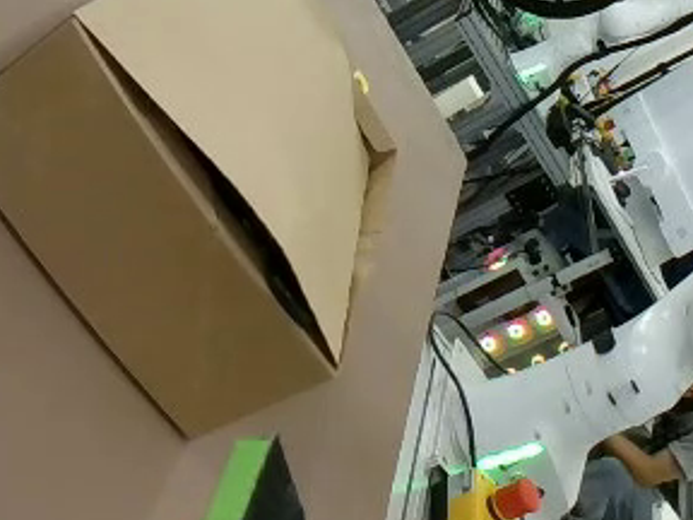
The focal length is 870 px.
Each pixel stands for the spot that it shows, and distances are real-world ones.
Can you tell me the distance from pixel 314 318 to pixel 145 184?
0.090 meters

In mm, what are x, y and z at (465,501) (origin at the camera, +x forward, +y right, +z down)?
(839, 112, 242)

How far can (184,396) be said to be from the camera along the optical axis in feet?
1.252

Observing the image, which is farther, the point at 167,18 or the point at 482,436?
the point at 482,436

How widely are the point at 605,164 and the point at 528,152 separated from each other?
0.281m

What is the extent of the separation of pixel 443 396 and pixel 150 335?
0.673m

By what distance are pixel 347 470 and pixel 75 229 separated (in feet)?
0.775

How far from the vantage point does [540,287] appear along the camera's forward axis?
2.618 m

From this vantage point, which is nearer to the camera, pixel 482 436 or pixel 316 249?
pixel 316 249

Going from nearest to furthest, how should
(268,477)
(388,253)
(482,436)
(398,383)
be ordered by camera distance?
(268,477), (398,383), (388,253), (482,436)

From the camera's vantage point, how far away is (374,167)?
22.19 inches

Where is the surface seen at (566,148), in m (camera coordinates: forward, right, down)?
(2.531, 0.656, -0.334)

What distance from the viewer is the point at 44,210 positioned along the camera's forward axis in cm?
34.8

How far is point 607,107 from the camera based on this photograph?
2.777 m

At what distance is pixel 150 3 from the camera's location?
0.356 m

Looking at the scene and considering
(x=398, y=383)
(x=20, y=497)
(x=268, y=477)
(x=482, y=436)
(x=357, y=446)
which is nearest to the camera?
(x=268, y=477)

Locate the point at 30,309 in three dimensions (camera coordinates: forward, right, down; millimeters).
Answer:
(348, -133, 22)

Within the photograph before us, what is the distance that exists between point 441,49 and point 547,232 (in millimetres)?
673

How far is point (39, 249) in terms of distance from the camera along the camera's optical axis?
1.175ft

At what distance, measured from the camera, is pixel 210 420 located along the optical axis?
38.5 centimetres

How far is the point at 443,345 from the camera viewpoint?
106.0 cm

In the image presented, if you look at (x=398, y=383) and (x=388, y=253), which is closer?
(x=398, y=383)

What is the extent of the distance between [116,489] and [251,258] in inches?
4.40
